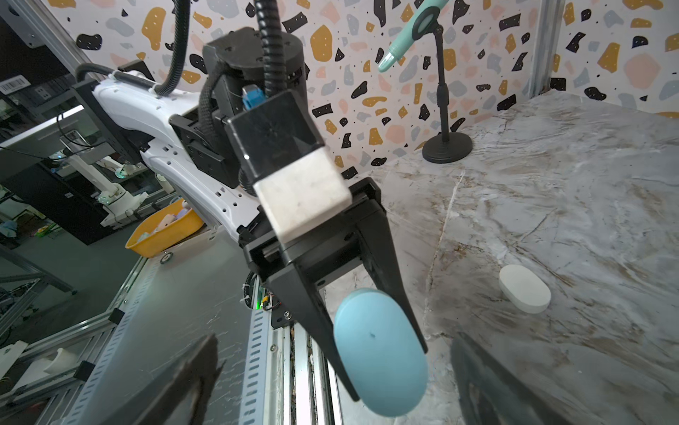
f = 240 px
1. What is the lateral distance, with direction, from the gripper tips to the white pill-shaped case at pixel (x=524, y=288)?
24.0 centimetres to the right
2. Determine the axial distance between the fingertips and the white pill-shaped case at pixel (x=524, y=288).
about 16.8 centimetres
